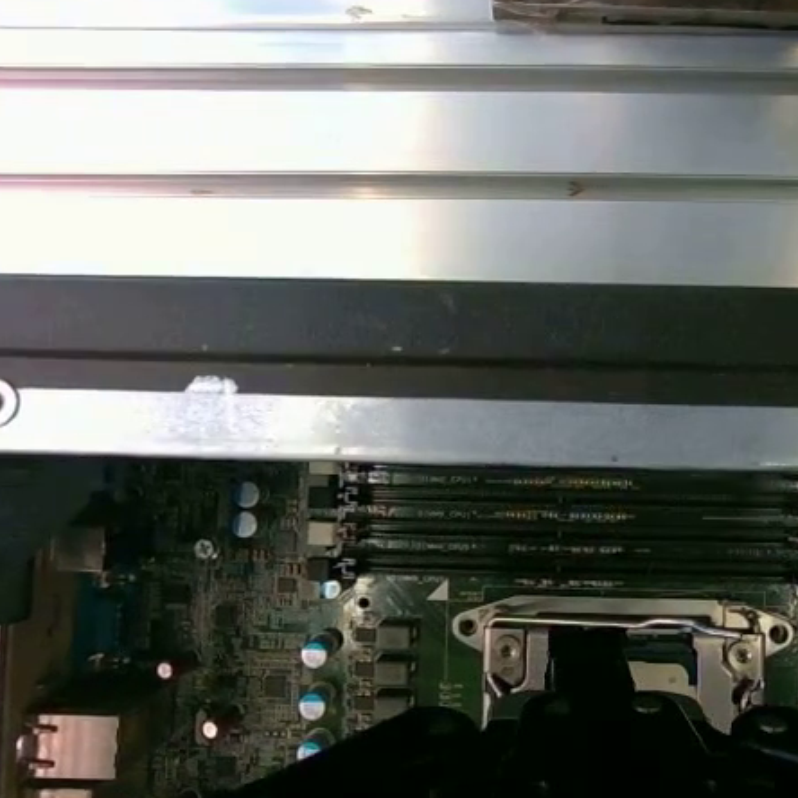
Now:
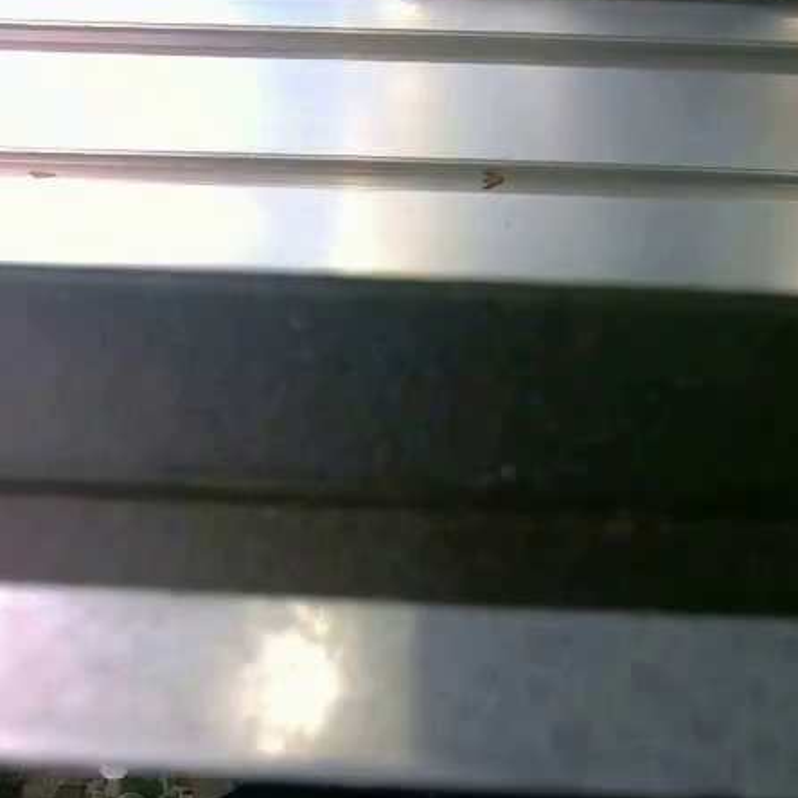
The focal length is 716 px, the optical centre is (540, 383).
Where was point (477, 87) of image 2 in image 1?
[562, 112]
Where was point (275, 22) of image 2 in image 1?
[390, 60]
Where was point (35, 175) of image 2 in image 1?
[195, 192]
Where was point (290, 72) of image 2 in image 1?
[404, 102]
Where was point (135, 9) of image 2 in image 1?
[272, 52]
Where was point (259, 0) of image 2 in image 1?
[376, 42]
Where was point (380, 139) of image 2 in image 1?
[482, 157]
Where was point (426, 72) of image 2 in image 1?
[519, 101]
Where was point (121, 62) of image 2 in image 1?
[261, 97]
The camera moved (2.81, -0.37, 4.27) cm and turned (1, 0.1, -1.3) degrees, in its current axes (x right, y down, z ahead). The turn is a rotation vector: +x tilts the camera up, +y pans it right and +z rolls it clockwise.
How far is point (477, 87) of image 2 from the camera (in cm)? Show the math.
Same point in image 1: (562, 112)
Lens distortion: small
Without the rotation = (562, 112) rotated by (-1, -0.1, 1.3) degrees = (567, 127)
Disparity in x = 567 - 477 = 90 px
Pixels from centre = 567 - 540 = 27 px
Depth = (focal length · move right - pixels from centre · move ahead) / disparity = (716 · 2.81 - 27 · 4.27) / 90 = (2011.96 - 115.29) / 90 = 1896.67 / 90 = 21.1 cm
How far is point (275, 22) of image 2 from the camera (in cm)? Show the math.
Same point in image 1: (390, 60)
Lens distortion: small
Without the rotation = (390, 60) rotated by (-1, -0.1, 1.3) degrees = (397, 72)
Disparity in x = 397 - 275 = 122 px
Pixels from centre = 397 - 540 = -143 px
Depth = (focal length · move right - pixels from centre · move ahead) / disparity = (716 · 2.81 - (-143) · 4.27) / 122 = (2011.96 - (-610.61)) / 122 = 2622.57 / 122 = 21.5 cm
